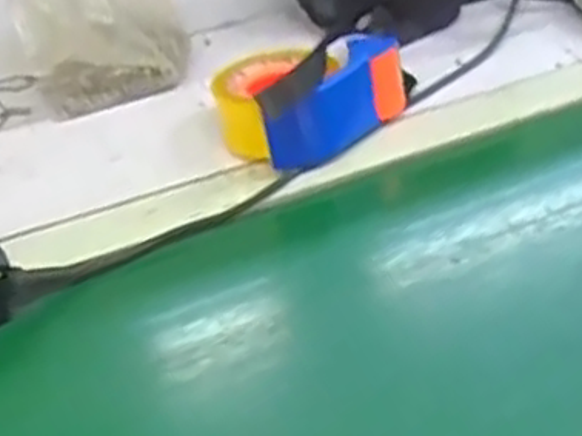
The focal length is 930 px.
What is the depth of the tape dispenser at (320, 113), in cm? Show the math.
Edge pixels: (219, 127), (415, 81)
Physical span ≈ 16.6 cm
Span in pixels = √((415 - 219)² + (127 - 81)²) = 201 px
Distance from the camera = focal length × physical span / span in pixels = 930 × 16.6 / 201 = 76.8 cm
